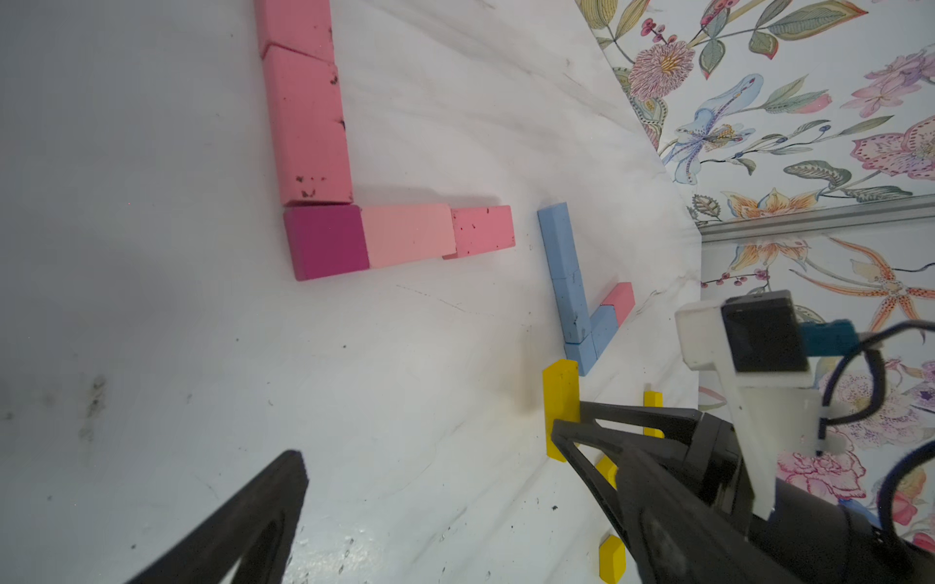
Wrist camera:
To center the magenta block at [325, 243] on the tool axis, the gripper moves 0.061 m to the left and 0.037 m up.
